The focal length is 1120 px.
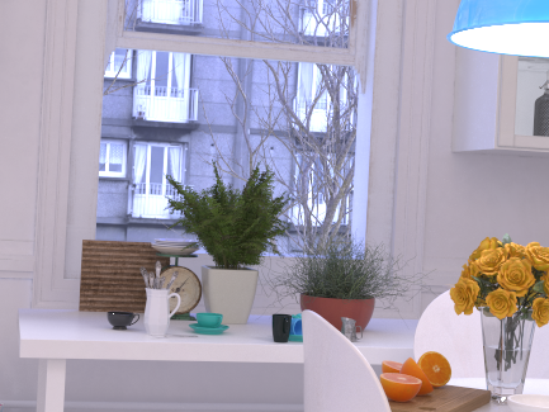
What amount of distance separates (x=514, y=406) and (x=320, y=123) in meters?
5.68

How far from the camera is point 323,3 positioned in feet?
14.3

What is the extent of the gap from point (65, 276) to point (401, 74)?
1.47 metres

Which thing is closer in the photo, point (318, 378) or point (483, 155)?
point (318, 378)

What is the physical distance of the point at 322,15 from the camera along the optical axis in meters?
4.35

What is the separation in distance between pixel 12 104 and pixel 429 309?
1.73 m

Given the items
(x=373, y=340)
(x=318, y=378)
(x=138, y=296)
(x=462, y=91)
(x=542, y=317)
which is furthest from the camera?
(x=462, y=91)

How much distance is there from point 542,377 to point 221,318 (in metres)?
0.92

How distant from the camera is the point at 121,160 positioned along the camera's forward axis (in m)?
7.36

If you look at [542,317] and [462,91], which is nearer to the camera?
[542,317]

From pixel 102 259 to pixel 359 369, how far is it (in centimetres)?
208

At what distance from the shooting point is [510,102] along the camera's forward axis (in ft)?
13.0

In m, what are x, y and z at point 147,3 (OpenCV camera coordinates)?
(-0.48, -0.76, 4.19)

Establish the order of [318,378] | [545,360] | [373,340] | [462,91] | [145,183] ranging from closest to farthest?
[318,378] → [545,360] → [373,340] → [462,91] → [145,183]

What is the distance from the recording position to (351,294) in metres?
3.51

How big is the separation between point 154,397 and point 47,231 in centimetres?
72

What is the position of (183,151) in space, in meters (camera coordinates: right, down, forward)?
(-0.61, -0.36, 7.45)

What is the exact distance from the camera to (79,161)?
403 centimetres

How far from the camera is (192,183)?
747 cm

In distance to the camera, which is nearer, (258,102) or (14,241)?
(14,241)

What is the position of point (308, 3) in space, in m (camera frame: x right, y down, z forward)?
(0.13, -0.78, 4.33)

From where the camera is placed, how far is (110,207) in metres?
7.35

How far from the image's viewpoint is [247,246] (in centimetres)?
349
